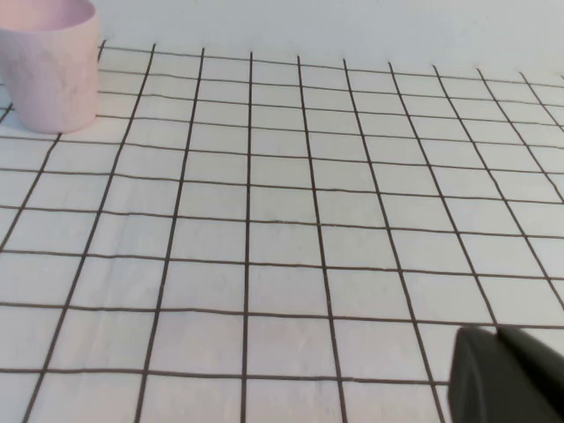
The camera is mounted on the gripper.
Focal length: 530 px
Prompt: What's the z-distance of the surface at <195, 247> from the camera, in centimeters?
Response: 35.9 centimetres

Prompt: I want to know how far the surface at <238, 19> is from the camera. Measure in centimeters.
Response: 53.9 centimetres

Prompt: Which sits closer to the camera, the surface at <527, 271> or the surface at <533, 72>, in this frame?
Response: the surface at <527, 271>

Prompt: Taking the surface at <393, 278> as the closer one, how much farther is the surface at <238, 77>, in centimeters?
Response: 16.2 centimetres

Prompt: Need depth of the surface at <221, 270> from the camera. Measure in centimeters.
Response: 34.8 centimetres

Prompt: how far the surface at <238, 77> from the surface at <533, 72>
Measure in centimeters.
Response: 34.3 centimetres

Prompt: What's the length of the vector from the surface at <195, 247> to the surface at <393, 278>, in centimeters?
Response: 13.6 centimetres

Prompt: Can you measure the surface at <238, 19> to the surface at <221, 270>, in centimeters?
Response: 30.3 centimetres

